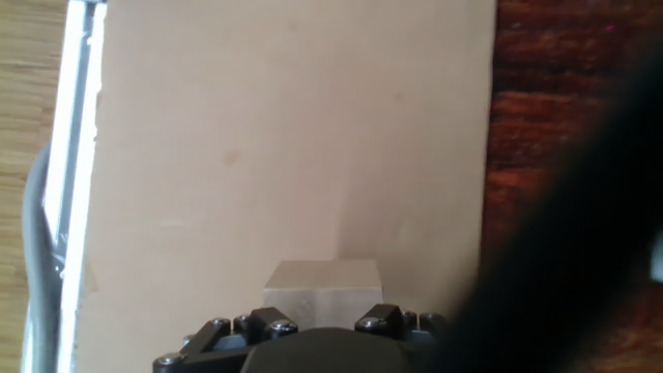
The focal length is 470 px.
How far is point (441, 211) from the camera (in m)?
0.34
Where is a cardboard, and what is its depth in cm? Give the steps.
Location: (293, 112)
Endpoints: (91, 186), (482, 186)
Size in pixels = 482 - 91 = 391 px
Physical size ≈ 29.1 cm
Distance from the camera = focal length × physical size / size in pixels = 470 × 29.1 / 391 = 35.0 cm
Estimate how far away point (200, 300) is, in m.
0.34
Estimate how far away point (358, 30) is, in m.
0.35
